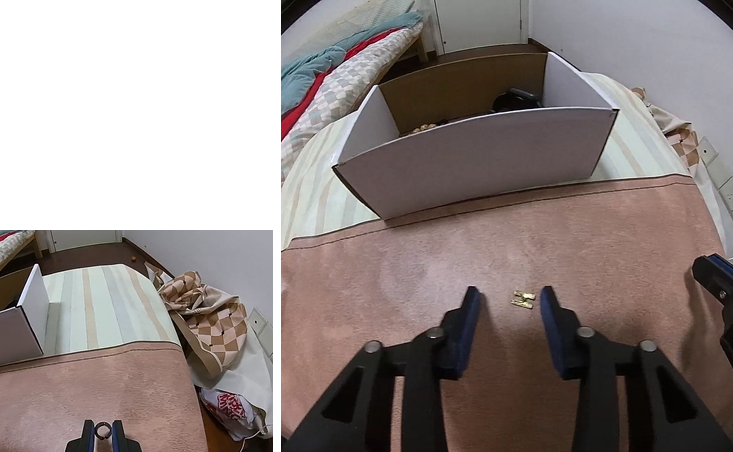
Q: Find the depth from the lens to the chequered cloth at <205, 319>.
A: around 25.5 in
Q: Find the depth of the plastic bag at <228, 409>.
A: around 17.5 in
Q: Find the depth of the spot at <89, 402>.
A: around 5.8 in
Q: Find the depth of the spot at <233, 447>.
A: around 19.6 in
